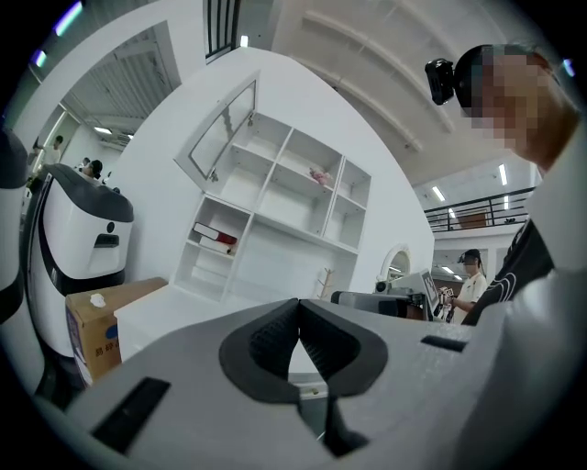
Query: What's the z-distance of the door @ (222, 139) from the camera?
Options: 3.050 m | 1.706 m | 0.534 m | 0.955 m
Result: 0.534 m
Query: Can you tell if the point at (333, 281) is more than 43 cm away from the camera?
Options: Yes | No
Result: Yes
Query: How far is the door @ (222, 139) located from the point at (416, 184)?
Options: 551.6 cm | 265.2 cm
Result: 551.6 cm
